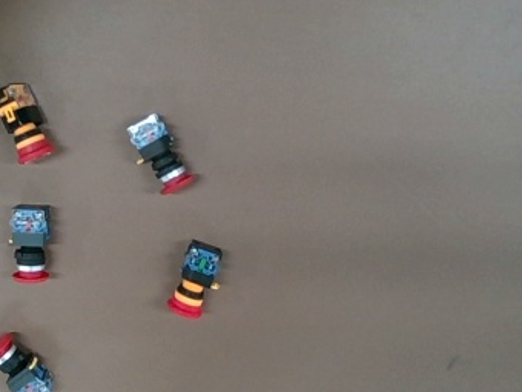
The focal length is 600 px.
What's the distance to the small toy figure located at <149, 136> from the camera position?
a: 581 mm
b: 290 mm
a
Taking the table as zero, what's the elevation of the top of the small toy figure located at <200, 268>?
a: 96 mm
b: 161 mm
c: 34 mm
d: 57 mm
c
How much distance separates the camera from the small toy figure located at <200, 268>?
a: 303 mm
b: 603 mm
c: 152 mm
b
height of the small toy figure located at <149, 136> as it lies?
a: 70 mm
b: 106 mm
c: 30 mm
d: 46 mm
c
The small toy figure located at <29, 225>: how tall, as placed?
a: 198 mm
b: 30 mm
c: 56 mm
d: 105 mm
b
